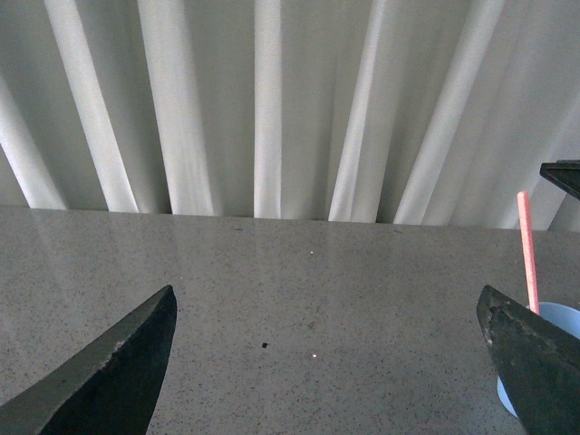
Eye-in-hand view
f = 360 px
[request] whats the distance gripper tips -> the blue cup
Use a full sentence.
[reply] The blue cup is located 13.6 inches from the end effector's fingertips.
